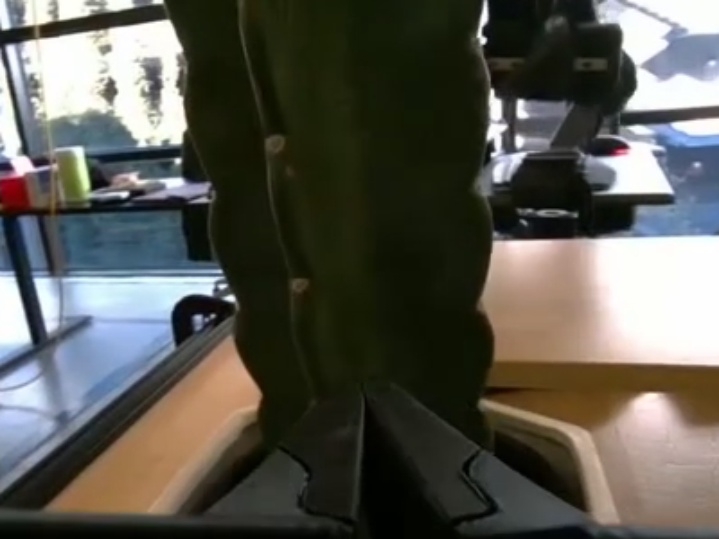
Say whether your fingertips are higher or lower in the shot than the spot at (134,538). higher
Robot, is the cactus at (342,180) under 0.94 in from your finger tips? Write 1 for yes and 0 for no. 0
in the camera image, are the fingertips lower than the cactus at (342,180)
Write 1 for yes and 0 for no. 1
